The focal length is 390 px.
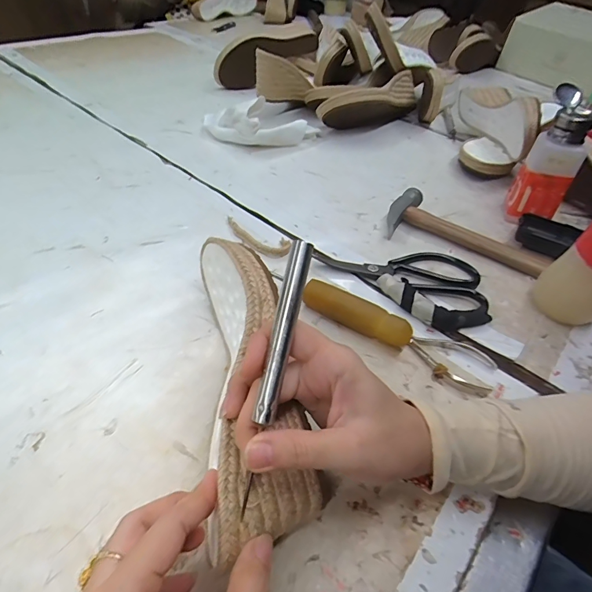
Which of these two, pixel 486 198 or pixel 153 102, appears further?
pixel 153 102

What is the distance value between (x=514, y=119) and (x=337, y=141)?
0.864ft

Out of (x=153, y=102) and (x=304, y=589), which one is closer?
(x=304, y=589)

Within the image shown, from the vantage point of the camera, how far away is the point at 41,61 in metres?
0.802

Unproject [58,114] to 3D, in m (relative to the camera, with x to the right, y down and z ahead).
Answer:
(-0.388, -0.296, 0.641)

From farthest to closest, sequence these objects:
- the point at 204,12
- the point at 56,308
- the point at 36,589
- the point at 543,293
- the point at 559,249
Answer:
the point at 204,12
the point at 559,249
the point at 543,293
the point at 56,308
the point at 36,589

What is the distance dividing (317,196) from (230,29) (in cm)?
83.8

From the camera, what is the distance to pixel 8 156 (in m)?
0.534

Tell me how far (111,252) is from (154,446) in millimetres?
227

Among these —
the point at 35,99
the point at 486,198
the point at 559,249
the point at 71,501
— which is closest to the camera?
the point at 71,501

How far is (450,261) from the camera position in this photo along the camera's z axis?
453mm

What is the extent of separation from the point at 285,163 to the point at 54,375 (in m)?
0.431

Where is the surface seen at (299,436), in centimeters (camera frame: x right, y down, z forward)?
(0.2, 7.3, 20.3)

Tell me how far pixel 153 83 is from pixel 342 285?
63.5 centimetres

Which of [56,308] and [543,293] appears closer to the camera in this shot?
[56,308]

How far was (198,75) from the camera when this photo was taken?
0.834 metres

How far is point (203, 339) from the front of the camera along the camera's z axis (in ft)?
1.126

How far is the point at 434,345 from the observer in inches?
14.48

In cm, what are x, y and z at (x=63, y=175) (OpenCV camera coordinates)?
(-30.0, -15.6, 50.5)

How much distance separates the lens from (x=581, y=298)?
0.379 metres

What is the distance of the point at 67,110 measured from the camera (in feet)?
2.138

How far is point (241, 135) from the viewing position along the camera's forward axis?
60.6 centimetres

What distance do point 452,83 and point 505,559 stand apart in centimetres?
79.7
